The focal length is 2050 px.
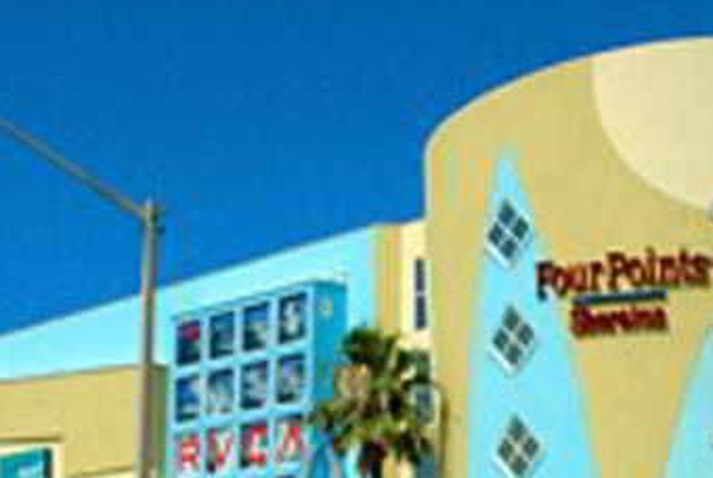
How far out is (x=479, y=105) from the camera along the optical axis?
59766 mm

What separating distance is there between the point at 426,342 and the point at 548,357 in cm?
889

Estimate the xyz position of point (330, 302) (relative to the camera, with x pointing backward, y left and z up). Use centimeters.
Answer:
(-6681, 84, -207)

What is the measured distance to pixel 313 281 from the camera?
66.6 meters

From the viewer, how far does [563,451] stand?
180ft

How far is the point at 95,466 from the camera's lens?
7405 centimetres

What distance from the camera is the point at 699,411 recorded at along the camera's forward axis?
172ft

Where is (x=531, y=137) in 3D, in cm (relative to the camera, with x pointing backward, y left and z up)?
(-5715, -489, 284)

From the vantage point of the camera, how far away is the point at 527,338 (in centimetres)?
5631

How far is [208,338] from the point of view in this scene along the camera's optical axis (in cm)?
7095

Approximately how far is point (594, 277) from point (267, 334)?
1650 centimetres

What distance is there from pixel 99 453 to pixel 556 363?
950 inches

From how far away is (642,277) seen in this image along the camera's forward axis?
5362 cm

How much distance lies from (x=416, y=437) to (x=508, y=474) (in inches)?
175

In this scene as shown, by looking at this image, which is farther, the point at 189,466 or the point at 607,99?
the point at 189,466

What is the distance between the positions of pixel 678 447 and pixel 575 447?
310 centimetres

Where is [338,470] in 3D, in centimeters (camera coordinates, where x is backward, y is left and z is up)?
(-5273, 45, -593)

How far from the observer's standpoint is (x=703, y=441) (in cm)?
5231

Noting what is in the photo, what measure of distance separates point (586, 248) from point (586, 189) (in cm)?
163

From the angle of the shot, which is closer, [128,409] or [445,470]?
[445,470]
